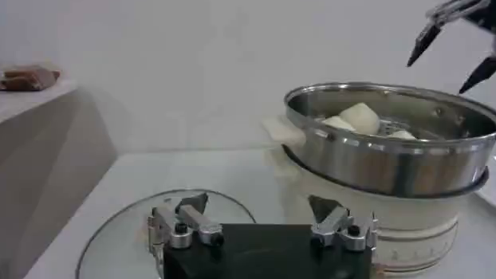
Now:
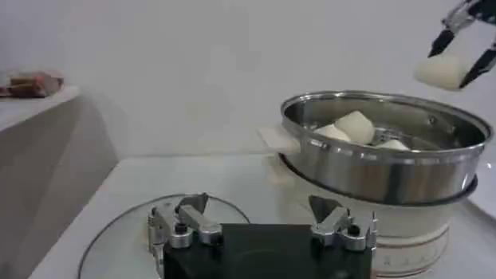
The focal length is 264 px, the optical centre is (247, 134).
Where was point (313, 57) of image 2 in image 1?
[316, 49]
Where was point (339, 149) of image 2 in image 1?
[345, 139]
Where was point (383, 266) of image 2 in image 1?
[391, 261]
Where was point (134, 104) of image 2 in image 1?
[133, 97]
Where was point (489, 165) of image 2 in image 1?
out of view
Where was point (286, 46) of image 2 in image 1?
[288, 37]
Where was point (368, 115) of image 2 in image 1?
[373, 107]
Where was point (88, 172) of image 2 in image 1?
[87, 168]
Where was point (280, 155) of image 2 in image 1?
[284, 146]
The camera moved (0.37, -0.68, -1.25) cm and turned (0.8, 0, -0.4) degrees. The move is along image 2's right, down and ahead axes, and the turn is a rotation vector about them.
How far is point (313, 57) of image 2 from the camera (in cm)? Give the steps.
Same point in image 1: (316, 49)
Lens distortion: small
With the camera's turn undone = (316, 49) rotated by (-0.8, 0, 0.4) degrees = (316, 54)
Parallax in x = 316 - 313 = 3 px, too small to triangulate
Depth ~ 66.0 cm
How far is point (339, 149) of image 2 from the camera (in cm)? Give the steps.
Same point in image 1: (345, 139)
Lens distortion: small
With the camera's turn undone = (345, 139) rotated by (-0.8, 0, 0.4) degrees = (345, 143)
Parallax in x = 345 - 339 = 6 px, too small to triangulate
Depth ~ 31.1 cm
